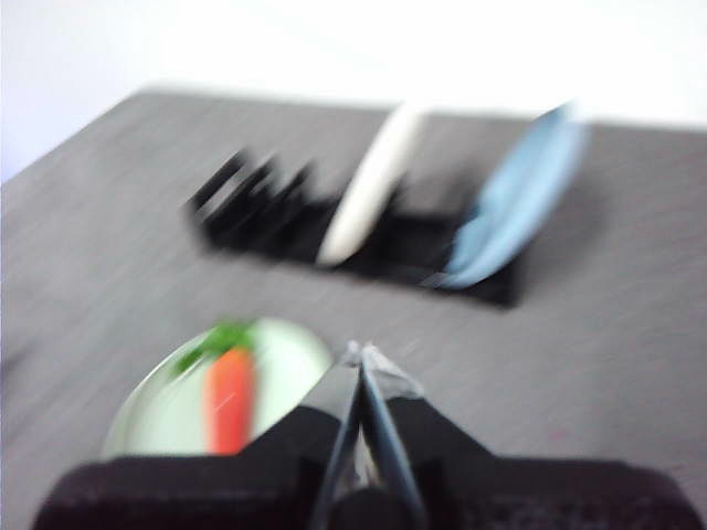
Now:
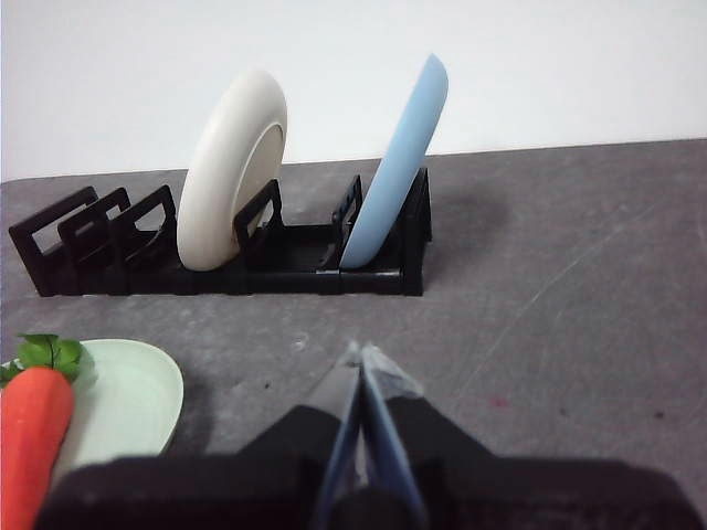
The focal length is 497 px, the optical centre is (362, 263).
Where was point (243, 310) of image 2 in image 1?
[365, 300]
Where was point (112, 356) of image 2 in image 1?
[274, 336]
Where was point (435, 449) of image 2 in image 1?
on the gripper
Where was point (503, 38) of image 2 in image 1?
[640, 16]
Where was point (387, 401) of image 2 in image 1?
on the gripper
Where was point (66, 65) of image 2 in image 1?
out of view
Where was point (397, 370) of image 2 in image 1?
[488, 389]
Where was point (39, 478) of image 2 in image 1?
[245, 441]
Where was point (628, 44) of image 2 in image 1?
out of view
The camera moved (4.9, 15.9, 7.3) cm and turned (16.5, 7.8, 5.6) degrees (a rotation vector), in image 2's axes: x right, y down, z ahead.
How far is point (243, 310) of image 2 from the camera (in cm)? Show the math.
Match in image 1: (365, 300)
Lens distortion: small
Without the rotation = (365, 300) rotated by (-16.5, -7.8, -5.6) degrees = (306, 455)
Parallax in y = 455 - 310 = 145 px
Pixels from centre = 455 - 263 = 192 px
Depth = (focal length · move down - pixels from centre · move ahead) / parallax = (497 · 15.9 - 192 · 7.3) / 145 = (7902.3 - 1401.6) / 145 = 6500.7 / 145 = 44.8 cm
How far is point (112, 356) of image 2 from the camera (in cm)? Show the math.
Match in image 1: (274, 336)
Lens distortion: small
Without the rotation = (274, 336) rotated by (-16.5, -7.8, -5.6) degrees = (206, 512)
Parallax in y = 512 - 356 = 156 px
Pixels from centre = 512 - 263 = 249 px
Depth = (focal length · move down - pixels from centre · move ahead) / parallax = (497 · 15.9 - 249 · 7.3) / 156 = (7902.3 - 1817.7) / 156 = 6084.6 / 156 = 39.0 cm
